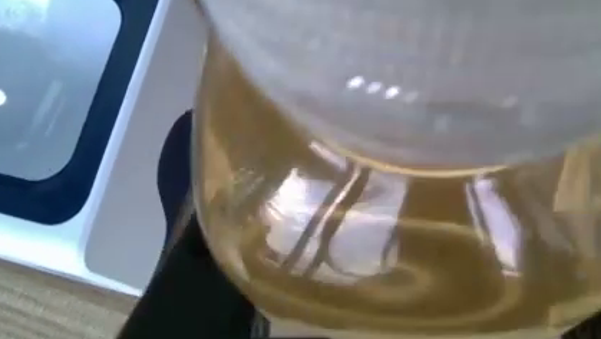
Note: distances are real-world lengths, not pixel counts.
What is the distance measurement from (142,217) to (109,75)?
54 mm

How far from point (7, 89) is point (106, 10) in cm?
4.3

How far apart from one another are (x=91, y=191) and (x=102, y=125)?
0.074 feet

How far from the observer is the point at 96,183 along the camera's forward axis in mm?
164

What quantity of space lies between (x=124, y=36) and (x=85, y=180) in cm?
5.2

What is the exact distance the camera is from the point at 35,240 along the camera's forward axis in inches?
6.23

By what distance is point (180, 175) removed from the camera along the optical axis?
20.3 cm

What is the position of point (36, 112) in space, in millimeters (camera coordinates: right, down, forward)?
(-88, -20, 168)

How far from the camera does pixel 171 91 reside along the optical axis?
0.608 ft

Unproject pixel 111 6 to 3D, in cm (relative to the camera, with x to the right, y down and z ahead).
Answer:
(-6.8, -5.9, 17.5)

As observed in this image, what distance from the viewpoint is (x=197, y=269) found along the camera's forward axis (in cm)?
8.8

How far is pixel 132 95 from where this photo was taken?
0.554 ft

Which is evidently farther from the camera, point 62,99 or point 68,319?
point 68,319

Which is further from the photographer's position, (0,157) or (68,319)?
(68,319)

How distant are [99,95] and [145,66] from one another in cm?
1.8

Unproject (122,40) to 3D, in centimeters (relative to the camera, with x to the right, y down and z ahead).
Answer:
(-6.3, -4.6, 17.2)

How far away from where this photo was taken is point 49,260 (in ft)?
0.535

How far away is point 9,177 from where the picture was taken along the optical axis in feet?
0.543

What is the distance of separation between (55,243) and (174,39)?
8.1 centimetres

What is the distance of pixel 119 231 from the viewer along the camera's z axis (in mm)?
174
